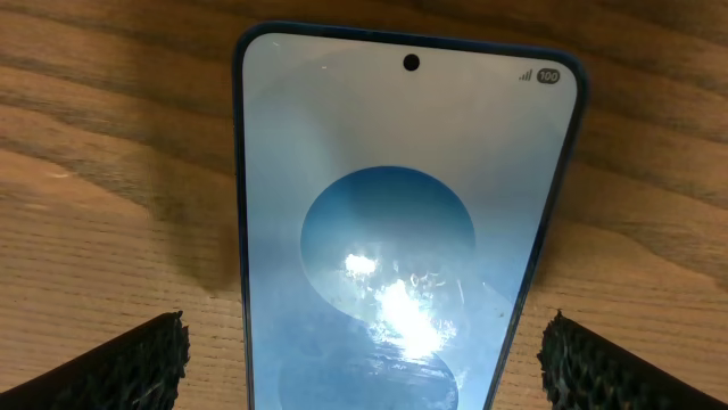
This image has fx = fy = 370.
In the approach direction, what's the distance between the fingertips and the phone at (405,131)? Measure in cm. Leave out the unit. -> 1.2
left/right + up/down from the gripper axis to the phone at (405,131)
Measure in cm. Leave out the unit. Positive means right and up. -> 1.0, 5.0
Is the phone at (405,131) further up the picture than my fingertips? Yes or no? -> yes
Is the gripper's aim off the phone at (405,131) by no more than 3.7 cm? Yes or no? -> no
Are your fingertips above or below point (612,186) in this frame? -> below
